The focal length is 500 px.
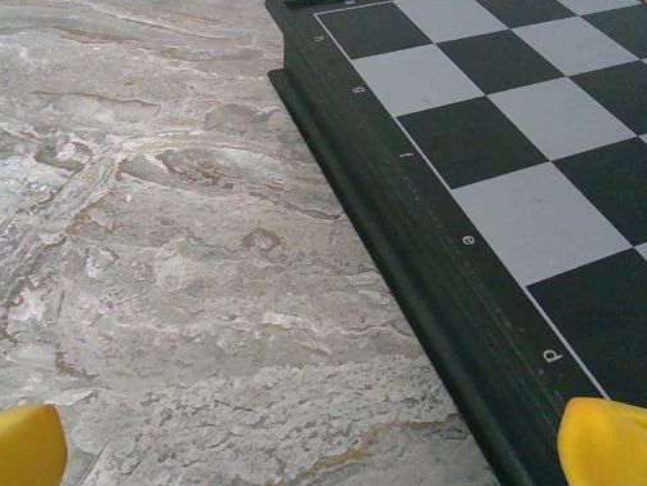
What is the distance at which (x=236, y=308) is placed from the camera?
0.18 metres

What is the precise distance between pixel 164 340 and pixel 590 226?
0.472ft

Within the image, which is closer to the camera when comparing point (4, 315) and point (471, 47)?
point (4, 315)

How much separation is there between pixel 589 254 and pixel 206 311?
0.413ft

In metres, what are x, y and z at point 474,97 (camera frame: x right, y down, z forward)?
(0.059, -0.057, 0.197)

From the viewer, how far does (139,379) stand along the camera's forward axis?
0.16 meters

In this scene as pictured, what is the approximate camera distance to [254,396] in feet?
0.53

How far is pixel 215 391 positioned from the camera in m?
0.16

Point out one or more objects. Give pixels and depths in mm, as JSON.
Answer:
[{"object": "checkered board", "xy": [513, 146], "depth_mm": 180}]

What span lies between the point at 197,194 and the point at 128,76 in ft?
0.32

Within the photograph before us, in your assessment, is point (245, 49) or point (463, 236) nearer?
point (463, 236)

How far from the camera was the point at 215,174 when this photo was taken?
0.728 ft

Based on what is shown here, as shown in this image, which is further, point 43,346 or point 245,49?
point 245,49

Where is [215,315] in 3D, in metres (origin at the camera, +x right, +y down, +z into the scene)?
(-0.038, 0.026, 0.179)

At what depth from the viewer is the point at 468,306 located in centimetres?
14.4

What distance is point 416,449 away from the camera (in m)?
0.15

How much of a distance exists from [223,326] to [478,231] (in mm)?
91

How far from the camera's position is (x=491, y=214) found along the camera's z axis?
15.9 cm
